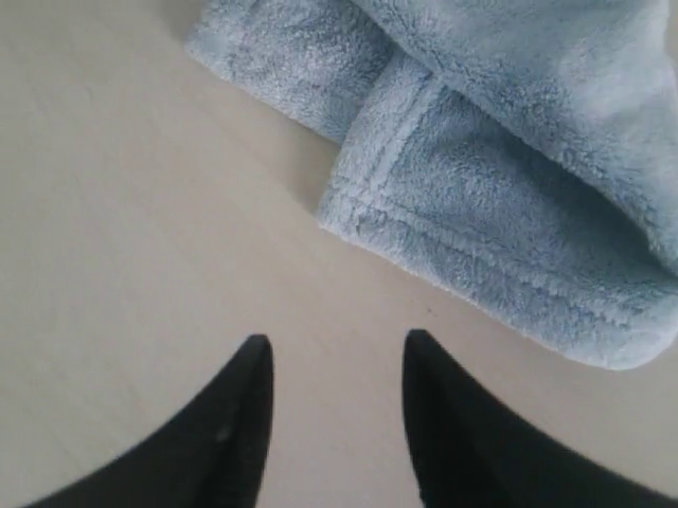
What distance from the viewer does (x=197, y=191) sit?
22.5 cm

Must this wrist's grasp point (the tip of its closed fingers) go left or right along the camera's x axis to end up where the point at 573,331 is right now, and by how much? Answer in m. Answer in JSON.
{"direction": "right", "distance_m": 0.072}

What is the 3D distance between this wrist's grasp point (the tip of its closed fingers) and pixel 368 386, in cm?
8.5

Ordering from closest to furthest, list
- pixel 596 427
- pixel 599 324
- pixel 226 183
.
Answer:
1. pixel 599 324
2. pixel 596 427
3. pixel 226 183

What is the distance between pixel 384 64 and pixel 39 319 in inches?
7.41

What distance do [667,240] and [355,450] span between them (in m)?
0.13

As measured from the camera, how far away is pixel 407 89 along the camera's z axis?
0.20 m

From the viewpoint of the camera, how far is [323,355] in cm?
20.5

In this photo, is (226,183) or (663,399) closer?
(663,399)

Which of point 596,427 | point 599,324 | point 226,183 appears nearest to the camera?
point 599,324

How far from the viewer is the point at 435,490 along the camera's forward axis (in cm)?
6.2

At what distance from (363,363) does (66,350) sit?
13.4cm

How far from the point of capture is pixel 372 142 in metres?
0.20

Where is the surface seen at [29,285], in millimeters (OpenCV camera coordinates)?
(-141, 24, 241)

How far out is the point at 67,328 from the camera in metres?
0.23

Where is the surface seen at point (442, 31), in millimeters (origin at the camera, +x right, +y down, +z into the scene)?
(35, -67, 176)

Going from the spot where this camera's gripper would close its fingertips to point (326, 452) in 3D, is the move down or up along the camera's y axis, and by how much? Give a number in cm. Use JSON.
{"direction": "down", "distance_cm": 5.2}

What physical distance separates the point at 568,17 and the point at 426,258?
90 millimetres

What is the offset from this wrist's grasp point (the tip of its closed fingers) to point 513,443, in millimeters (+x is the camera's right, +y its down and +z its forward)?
(25, -3, -48)

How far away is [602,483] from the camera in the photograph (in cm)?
6.3

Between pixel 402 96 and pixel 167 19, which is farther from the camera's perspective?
pixel 167 19

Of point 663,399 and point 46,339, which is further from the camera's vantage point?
point 46,339

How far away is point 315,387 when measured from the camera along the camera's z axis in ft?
0.67

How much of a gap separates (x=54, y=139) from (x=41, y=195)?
2.7 cm

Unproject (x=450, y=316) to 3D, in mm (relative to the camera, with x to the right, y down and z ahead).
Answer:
(42, 32, 195)

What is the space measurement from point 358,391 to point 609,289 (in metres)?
0.10

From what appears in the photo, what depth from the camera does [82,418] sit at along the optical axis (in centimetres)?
22.8
